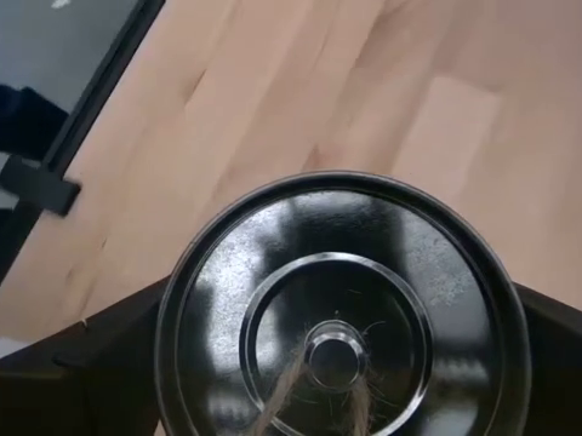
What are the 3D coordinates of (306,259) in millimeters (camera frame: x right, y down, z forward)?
(3, 9, 86)

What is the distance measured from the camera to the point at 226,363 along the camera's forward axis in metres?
0.081

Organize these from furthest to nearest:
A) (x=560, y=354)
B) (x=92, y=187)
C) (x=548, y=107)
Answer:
(x=92, y=187) → (x=548, y=107) → (x=560, y=354)

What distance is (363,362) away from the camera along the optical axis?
3.14 inches

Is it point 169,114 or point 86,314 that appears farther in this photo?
point 169,114

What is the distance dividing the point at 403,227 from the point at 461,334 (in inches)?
1.00

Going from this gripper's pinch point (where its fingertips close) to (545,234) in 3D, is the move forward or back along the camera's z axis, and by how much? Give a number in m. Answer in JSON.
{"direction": "forward", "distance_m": 0.116}

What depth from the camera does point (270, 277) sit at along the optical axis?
3.35 inches

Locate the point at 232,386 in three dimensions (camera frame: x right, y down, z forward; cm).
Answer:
(-1.2, 3.5, 8.0)

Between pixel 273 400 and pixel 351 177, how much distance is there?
0.160 ft

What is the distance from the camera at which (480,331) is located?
8.2cm

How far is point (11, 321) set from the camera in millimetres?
253

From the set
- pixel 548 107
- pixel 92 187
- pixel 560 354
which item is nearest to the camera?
pixel 560 354

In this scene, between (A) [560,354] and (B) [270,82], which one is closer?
(A) [560,354]

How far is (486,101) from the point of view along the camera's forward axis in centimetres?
24.5

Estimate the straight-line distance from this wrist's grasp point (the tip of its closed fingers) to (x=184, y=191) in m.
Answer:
0.173

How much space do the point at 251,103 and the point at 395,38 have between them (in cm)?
10.6

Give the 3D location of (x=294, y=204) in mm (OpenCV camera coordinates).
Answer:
(1, -3, 88)

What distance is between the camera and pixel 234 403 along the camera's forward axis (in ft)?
0.260

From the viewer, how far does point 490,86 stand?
0.810 feet

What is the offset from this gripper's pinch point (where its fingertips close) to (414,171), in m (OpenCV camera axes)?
(0.065, -0.048, 0.133)

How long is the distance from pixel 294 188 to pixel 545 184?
0.677ft

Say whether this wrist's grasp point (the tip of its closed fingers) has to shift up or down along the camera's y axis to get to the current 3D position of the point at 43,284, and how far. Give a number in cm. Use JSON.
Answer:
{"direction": "down", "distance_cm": 2.4}

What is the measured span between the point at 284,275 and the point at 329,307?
0.012 m

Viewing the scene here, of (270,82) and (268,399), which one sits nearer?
(268,399)

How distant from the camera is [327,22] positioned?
0.271m

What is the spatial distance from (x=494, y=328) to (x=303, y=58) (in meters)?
0.230
